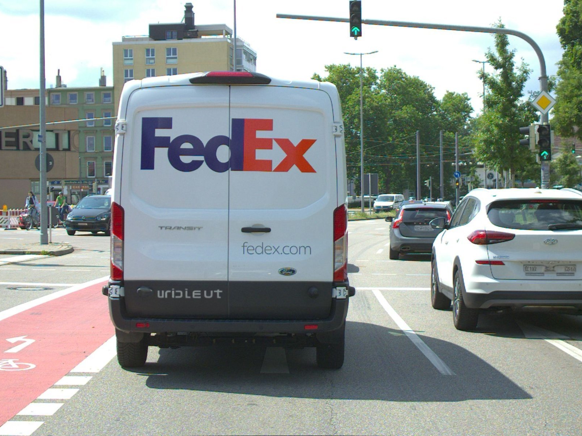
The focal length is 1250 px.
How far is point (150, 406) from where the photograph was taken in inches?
361

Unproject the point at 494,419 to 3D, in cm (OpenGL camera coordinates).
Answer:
(141, -139, -867)

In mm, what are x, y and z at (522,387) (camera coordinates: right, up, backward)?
(1908, -1392, -10301)

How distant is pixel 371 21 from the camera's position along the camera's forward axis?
2793 centimetres

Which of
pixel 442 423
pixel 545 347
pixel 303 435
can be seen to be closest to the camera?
pixel 303 435

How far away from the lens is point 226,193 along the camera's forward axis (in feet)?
32.3

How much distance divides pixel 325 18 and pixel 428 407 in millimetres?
19892

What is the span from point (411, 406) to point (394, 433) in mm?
1050

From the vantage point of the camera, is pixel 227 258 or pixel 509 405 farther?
pixel 227 258

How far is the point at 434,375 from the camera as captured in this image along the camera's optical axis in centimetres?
1084

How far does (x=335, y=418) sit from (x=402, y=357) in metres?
3.31

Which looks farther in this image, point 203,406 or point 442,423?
point 203,406

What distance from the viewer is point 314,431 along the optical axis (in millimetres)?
8209

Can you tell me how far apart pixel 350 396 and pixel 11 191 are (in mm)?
71891

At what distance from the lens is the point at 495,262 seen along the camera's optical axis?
44.0ft

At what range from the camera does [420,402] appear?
9492 millimetres

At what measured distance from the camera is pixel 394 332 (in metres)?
14.1

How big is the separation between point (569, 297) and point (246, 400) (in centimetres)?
517

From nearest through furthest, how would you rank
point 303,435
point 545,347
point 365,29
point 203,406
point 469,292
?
1. point 303,435
2. point 203,406
3. point 545,347
4. point 469,292
5. point 365,29

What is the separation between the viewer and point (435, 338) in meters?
13.7

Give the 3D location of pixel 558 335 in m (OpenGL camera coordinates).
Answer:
(2.99, -1.30, -13.99)

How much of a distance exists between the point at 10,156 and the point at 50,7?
4359 centimetres

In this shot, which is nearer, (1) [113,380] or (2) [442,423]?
(2) [442,423]
